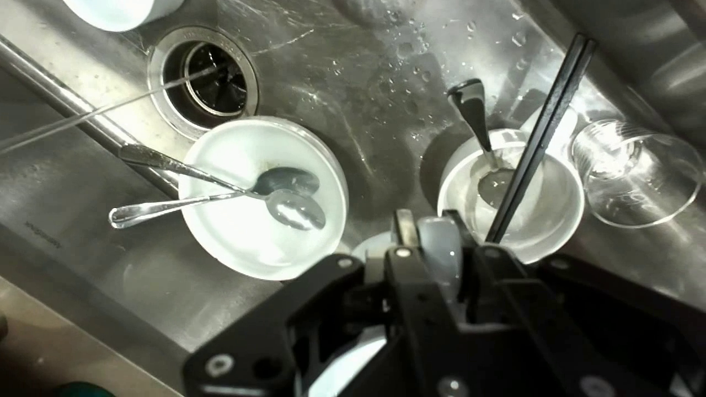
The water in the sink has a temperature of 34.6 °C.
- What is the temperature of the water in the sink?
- The water's temperature is 34.6 °C.
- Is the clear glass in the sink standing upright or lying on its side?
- The clear glass is lying on its side.
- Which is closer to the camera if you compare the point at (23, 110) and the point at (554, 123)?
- The point at (554, 123).
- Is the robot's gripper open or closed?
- The gripper looks closed, with its fingertips close together.
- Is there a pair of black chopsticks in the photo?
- Yes, there is a pair of black chopsticks.
